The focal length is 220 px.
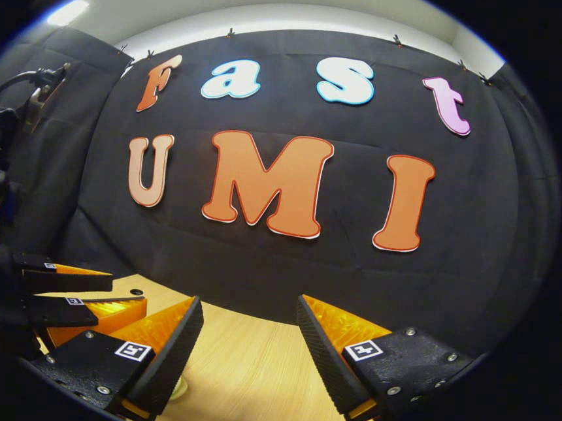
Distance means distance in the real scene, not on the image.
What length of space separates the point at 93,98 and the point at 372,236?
53.95 inches

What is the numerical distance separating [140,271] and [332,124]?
0.959m

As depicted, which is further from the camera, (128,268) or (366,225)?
(128,268)

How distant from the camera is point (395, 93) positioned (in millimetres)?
503

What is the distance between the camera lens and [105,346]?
4.8 centimetres

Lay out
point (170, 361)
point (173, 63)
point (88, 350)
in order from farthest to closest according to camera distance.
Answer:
point (173, 63), point (170, 361), point (88, 350)

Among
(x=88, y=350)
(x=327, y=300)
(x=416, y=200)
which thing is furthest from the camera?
(x=327, y=300)

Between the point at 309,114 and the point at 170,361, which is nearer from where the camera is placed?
the point at 170,361

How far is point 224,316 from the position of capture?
0.652 m

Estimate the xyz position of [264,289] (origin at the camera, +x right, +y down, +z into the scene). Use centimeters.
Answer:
(-4.2, 27.7, 63.0)

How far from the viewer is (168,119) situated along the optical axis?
0.652 metres

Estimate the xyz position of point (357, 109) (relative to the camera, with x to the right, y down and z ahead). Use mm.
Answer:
(234, -328, 533)

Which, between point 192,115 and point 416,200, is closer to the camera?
point 416,200

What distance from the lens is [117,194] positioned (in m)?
0.716

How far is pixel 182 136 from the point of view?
2.090 ft

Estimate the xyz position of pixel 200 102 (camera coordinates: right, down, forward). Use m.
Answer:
(-0.256, -0.436, 0.626)

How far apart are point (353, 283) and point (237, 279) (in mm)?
359

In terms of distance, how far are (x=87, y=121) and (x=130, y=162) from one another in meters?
0.447

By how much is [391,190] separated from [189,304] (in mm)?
567

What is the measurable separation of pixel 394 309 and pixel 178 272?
78.2 cm

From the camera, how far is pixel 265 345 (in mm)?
526

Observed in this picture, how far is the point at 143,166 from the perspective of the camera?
0.680 metres

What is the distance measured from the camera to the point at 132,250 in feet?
2.390
